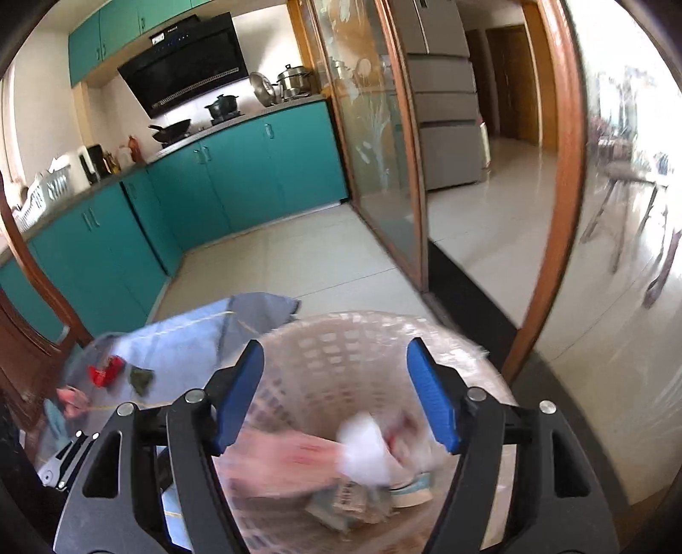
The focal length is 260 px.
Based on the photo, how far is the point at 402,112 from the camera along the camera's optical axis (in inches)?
23.44

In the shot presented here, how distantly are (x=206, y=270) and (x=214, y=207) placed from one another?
0.451m

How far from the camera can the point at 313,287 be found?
1151 mm

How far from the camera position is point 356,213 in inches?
65.52

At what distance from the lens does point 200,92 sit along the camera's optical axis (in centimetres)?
143.6

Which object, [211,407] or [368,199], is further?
[368,199]

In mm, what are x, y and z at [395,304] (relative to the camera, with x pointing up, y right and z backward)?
(-104, 213, -958)

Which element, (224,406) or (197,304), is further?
(197,304)

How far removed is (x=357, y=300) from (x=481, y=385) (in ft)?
2.781

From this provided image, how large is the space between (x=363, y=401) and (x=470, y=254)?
1.013 metres

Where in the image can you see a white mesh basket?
[341,340]

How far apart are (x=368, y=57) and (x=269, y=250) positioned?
45.00 inches

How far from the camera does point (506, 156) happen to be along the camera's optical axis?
2349 millimetres

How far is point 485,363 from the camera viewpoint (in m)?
0.191

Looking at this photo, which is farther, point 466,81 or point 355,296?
point 466,81

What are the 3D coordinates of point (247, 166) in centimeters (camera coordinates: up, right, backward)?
(70.4, -58.6, -151.4)

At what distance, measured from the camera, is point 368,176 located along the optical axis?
1.207m

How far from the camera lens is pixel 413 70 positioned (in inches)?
47.09
